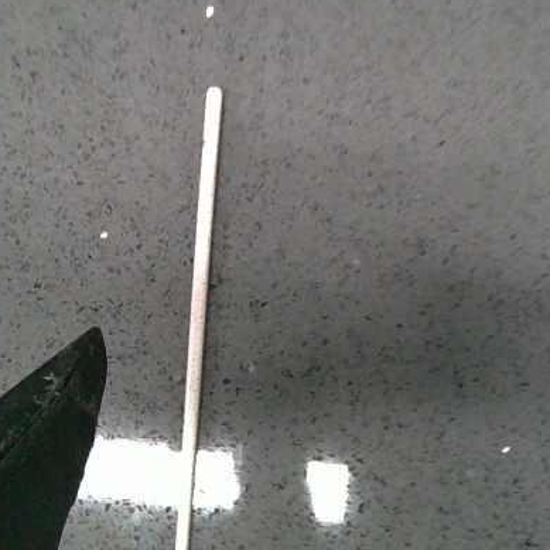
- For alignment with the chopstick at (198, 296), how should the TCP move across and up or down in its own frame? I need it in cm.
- The gripper should go 4.3 cm left and 7.8 cm down.
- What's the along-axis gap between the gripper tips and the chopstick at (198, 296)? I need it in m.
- Around 0.113 m to go.
